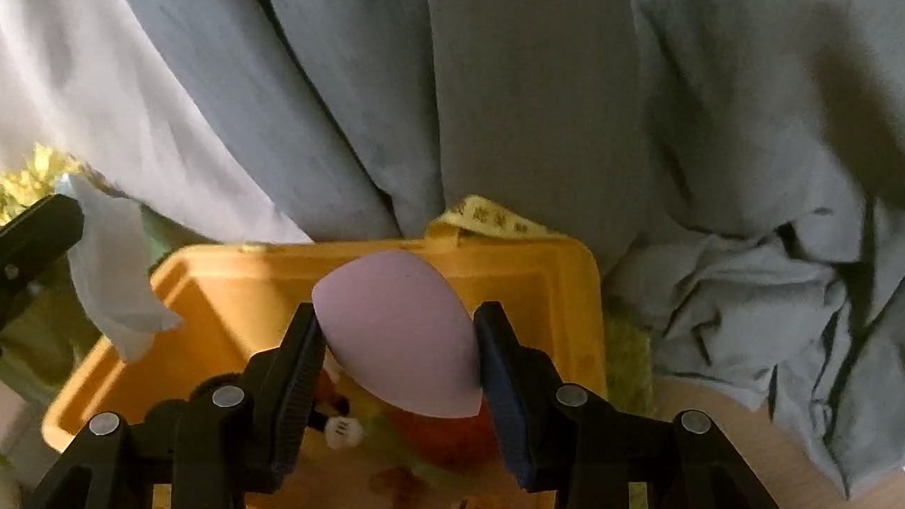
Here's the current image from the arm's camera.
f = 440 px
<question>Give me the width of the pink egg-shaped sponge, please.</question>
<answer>around 3.1 centimetres</answer>
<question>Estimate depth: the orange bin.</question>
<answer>around 30.6 centimetres</answer>
